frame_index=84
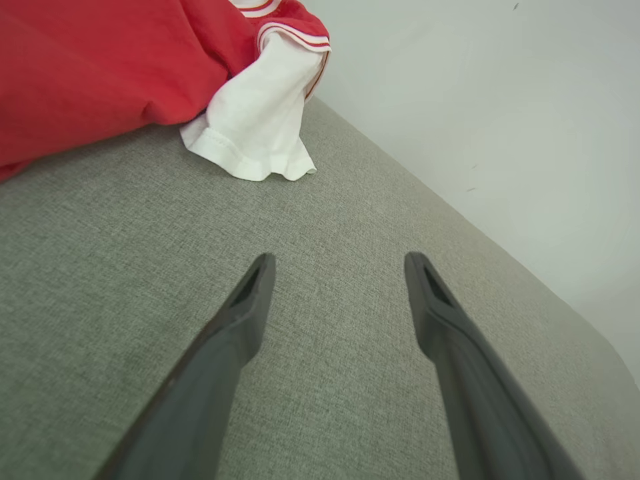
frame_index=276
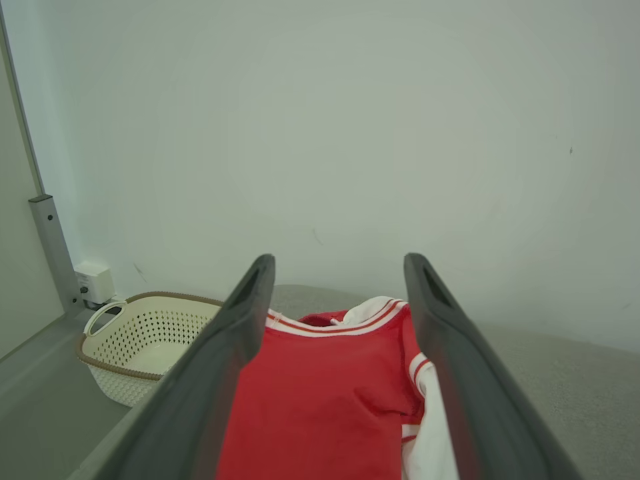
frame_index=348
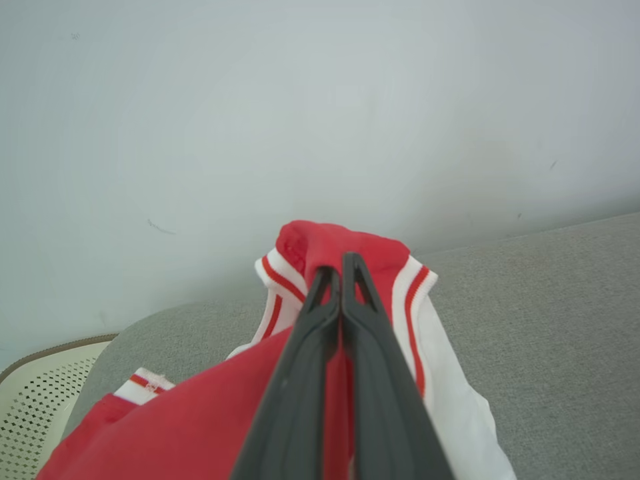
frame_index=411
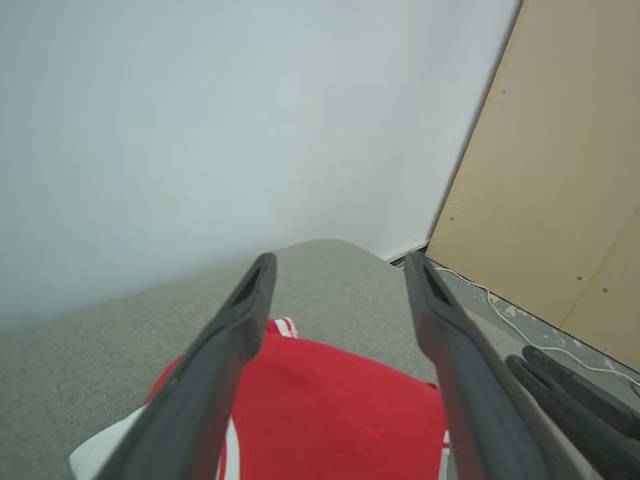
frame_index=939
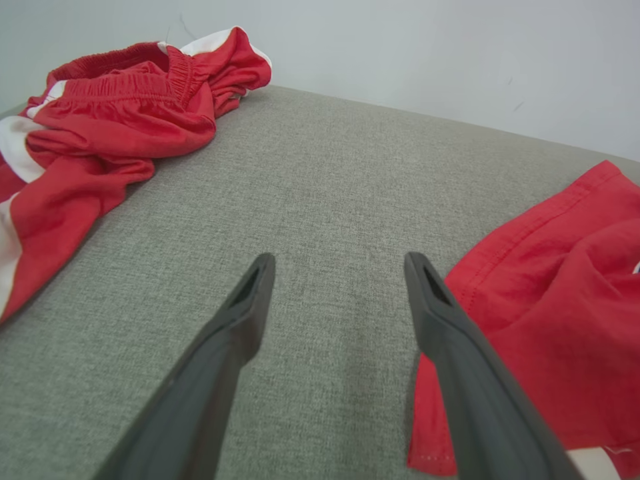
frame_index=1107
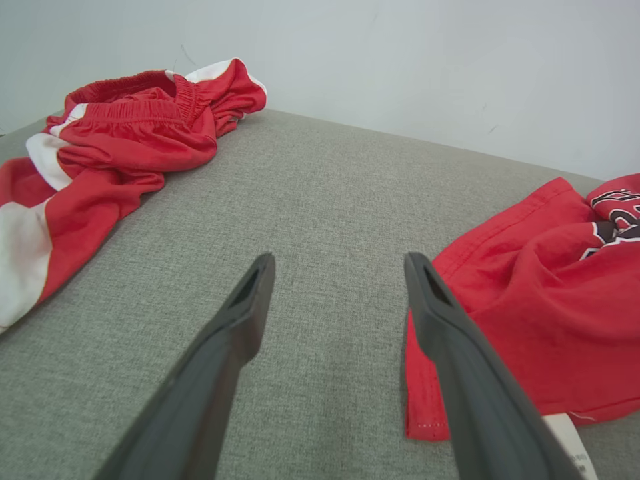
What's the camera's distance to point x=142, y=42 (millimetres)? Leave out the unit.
545
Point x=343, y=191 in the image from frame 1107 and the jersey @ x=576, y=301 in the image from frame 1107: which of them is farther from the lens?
point x=343, y=191 in the image from frame 1107
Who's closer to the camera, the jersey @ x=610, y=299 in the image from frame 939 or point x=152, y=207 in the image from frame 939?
jersey @ x=610, y=299 in the image from frame 939
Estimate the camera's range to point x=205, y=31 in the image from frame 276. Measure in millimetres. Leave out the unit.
540
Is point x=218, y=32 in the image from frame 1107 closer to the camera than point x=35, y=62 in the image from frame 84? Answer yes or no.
No
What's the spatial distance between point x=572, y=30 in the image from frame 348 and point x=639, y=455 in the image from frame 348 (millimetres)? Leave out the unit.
396
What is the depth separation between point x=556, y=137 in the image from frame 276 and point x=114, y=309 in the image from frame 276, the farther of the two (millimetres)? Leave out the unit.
305
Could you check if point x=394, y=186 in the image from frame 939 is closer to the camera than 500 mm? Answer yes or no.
Yes
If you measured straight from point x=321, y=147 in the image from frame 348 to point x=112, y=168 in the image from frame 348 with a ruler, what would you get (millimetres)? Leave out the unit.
232
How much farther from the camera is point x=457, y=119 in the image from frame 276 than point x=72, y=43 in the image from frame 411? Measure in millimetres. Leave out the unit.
176
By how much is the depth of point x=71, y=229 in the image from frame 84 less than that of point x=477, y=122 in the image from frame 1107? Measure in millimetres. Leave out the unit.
430
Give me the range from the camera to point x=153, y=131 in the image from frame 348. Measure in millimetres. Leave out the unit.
343
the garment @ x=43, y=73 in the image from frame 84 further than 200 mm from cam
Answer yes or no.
No
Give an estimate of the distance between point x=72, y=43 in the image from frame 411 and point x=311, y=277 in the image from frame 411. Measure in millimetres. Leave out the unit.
390
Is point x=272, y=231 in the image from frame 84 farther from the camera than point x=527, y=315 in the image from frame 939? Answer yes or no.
Yes
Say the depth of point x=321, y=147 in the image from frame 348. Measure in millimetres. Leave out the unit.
375
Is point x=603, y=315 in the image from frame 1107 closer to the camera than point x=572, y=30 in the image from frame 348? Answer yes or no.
Yes
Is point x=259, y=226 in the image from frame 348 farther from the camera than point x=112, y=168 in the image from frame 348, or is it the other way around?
point x=259, y=226 in the image from frame 348
